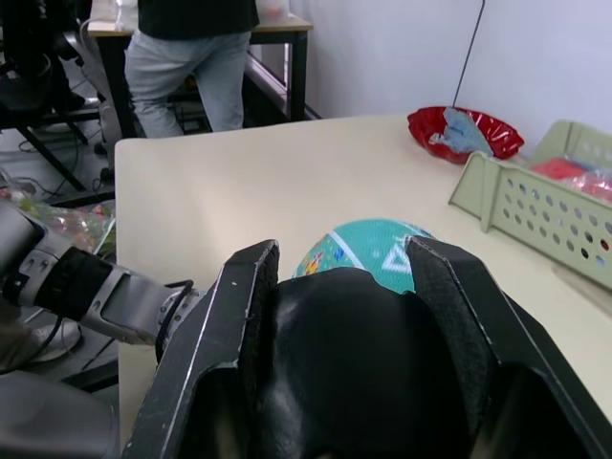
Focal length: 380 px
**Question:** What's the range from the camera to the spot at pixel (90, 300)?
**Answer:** 31.8 cm

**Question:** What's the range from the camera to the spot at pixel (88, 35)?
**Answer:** 124.8 cm

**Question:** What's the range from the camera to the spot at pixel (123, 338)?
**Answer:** 34.0 cm

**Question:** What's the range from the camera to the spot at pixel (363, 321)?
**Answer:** 7.3 cm

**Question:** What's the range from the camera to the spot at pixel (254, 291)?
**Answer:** 7.3 cm

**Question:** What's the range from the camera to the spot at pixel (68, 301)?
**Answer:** 31.4 cm

